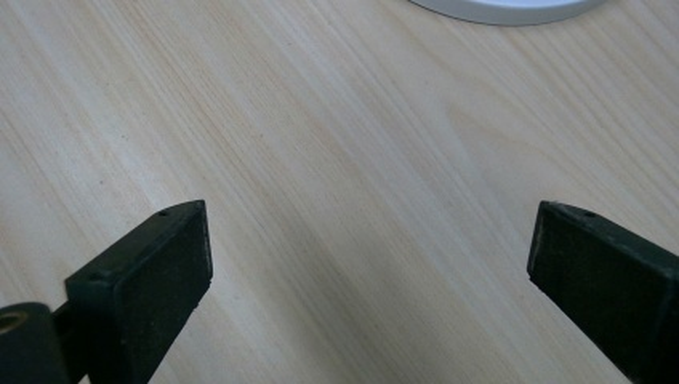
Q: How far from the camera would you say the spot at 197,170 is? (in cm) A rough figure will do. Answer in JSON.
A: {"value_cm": 15}
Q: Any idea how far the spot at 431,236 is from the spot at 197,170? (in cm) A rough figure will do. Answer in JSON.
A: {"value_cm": 11}
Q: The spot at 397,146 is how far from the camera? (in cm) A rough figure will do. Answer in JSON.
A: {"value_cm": 16}
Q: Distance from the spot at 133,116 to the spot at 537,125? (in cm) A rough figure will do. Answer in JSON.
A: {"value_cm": 19}
